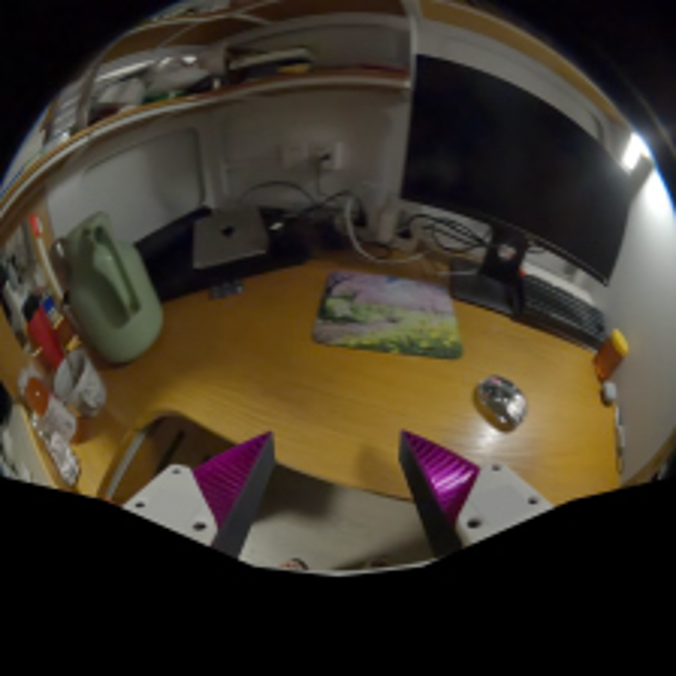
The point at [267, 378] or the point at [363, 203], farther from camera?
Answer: It would be the point at [363, 203].
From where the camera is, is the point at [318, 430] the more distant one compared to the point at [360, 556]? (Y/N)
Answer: N.
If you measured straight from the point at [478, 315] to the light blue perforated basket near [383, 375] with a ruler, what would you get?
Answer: I can't spot any light blue perforated basket.
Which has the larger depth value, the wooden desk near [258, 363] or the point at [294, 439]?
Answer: The wooden desk near [258, 363] is more distant.
